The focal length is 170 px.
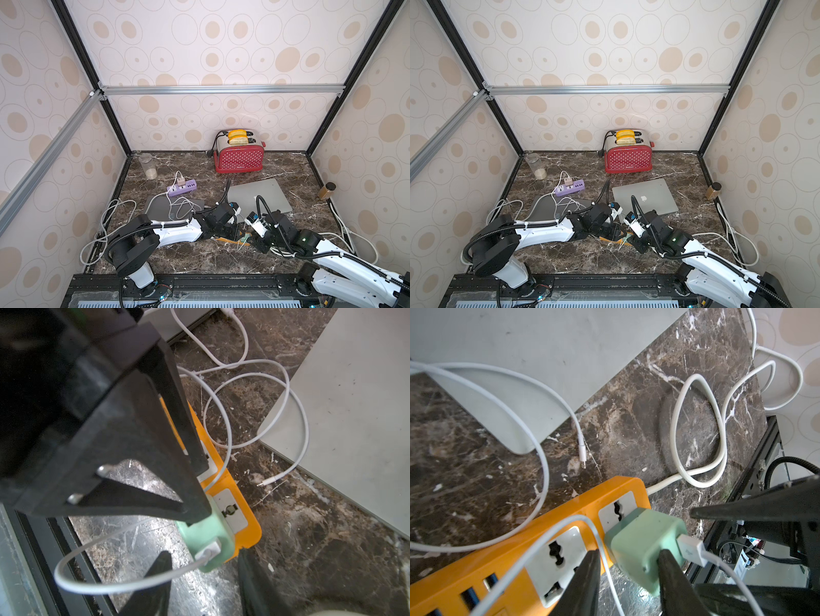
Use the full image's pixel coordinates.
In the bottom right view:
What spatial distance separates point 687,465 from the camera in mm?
228

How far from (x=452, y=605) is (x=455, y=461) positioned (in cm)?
7.1

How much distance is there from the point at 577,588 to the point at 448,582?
0.223 feet

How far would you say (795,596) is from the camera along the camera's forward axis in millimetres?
94

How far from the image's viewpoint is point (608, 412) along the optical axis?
168mm

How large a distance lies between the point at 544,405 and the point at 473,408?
3.9 cm

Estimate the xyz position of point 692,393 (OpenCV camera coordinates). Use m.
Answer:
(0.112, -0.092, 0.240)

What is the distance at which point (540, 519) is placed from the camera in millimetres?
126

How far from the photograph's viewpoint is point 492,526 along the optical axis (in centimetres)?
11.9

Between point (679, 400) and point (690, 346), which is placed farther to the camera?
point (690, 346)

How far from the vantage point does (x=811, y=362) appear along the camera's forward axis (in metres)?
0.352

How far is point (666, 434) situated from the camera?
0.686 ft

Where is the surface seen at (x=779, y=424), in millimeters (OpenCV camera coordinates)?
(459, -97, 445)

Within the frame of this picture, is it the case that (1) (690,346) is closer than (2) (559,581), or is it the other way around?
(2) (559,581)

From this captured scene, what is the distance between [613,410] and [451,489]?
129mm

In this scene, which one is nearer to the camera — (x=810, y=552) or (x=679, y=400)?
(x=810, y=552)

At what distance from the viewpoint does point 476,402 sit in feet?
0.352

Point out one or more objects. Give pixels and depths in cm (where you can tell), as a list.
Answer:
- orange power strip (464, 571): 9.2 cm
- white cable (546, 479)
- green charger (642, 542): 10.0 cm
